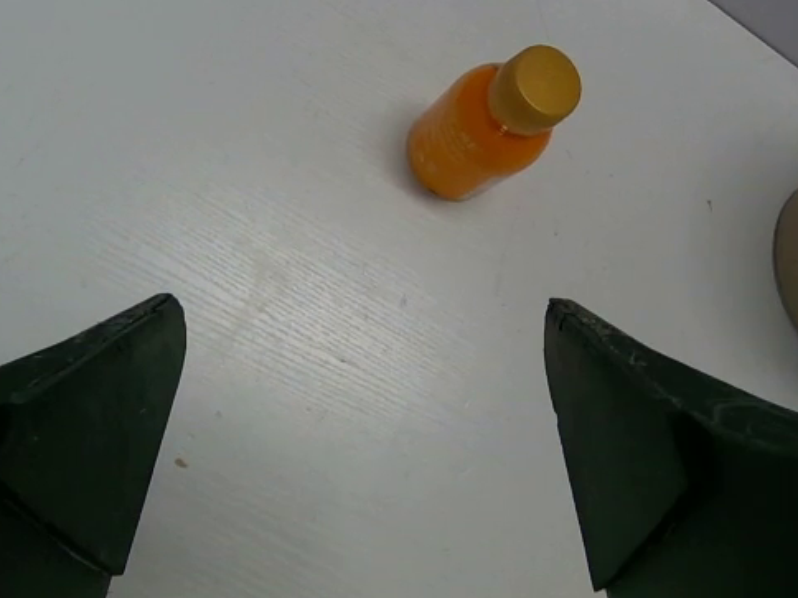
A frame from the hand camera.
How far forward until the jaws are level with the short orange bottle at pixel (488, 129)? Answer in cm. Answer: 17.6 centimeters
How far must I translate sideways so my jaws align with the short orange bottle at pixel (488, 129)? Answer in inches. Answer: 2.3 inches to the right
